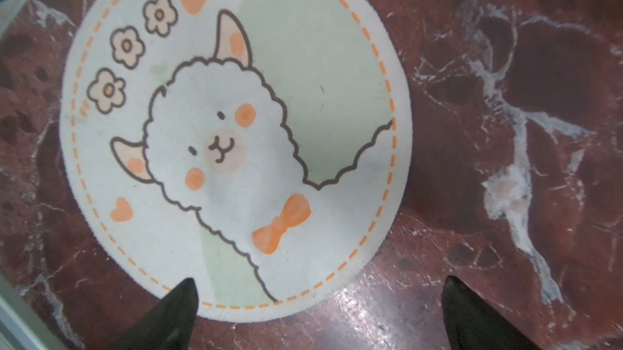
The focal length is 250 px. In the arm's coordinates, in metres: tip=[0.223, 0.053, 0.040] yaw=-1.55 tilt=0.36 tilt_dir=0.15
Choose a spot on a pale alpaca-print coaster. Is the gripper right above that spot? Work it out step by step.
Pale alpaca-print coaster: at (237, 126)
Spot straight below the gripper: (321, 248)
Error right in the picture: about -0.040 m
Error up in the picture: about 0.057 m
Picture right, in the arm's axes = (cos(yaw), sin(yaw)) = (cos(-1.55), sin(-1.55)) = (0.021, -1.000)
Picture up, in the arm's axes = (-sin(yaw), cos(yaw)) = (1.000, 0.021)
Move = error right * picture right + error up * picture up = -0.040 * (0.021, -1.000) + 0.057 * (1.000, 0.021) = (0.056, 0.041) m
New position = tip + move = (0.223, 0.053) + (0.056, 0.041) = (0.279, 0.094) m
Distance to move = sqrt(0.056^2 + 0.041^2) = 0.069 m
Lined up (within 0.02 m)? 0.069 >= 0.02, so no
